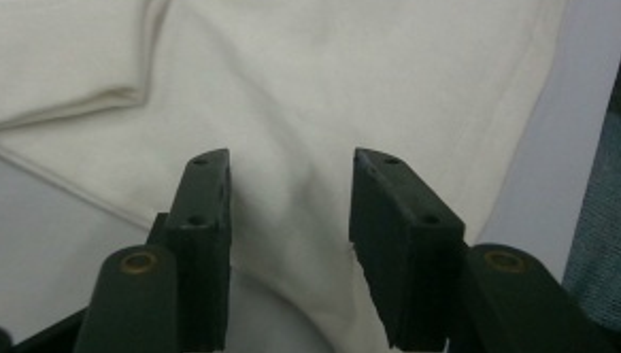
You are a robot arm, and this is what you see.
Could you check which is nearer to the camera, pixel column 464, row 266 or pixel column 566, row 271? Use a full sentence. -> Out of pixel column 464, row 266 and pixel column 566, row 271, closest to the camera is pixel column 464, row 266.
Let me know the depth of pixel column 366, row 317. Use a full sentence. -> From where the picture was taken, pixel column 366, row 317 is about 105 mm away.
Determine whether pixel column 600, row 279 or pixel column 420, row 254 is closer to the camera. Use a full sentence. -> In the comparison between pixel column 600, row 279 and pixel column 420, row 254, the closer to the camera is pixel column 420, row 254.
How far off is pixel column 609, row 166 from whoever took this picture? Use a full sentence. -> Pixel column 609, row 166 lies at roughly 237 mm from the camera.
